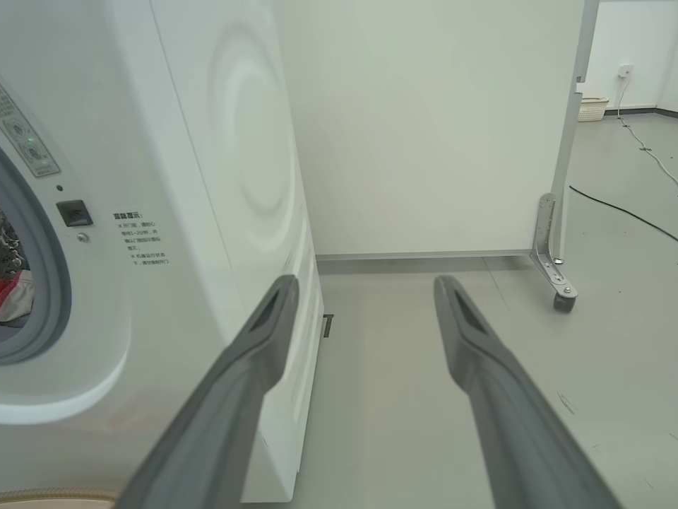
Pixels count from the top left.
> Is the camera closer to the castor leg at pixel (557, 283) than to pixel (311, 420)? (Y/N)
N
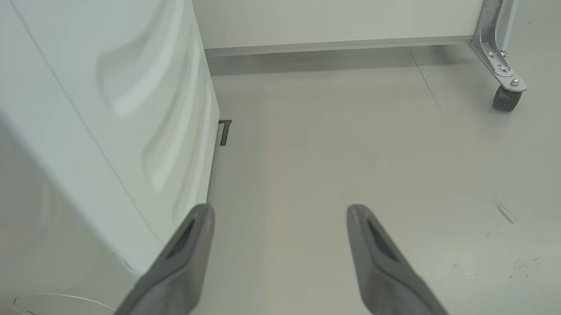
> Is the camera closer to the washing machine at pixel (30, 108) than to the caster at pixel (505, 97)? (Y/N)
Y
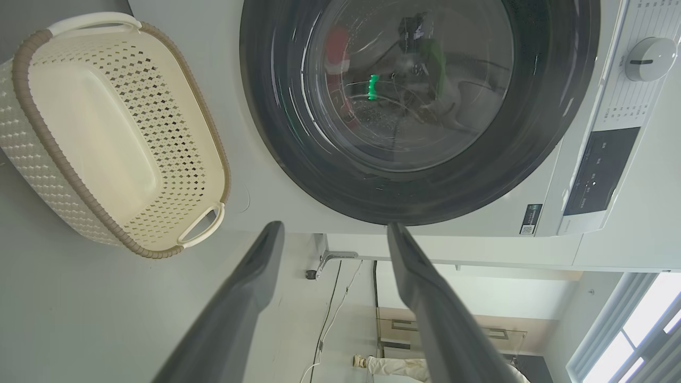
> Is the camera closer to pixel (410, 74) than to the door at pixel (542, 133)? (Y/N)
N
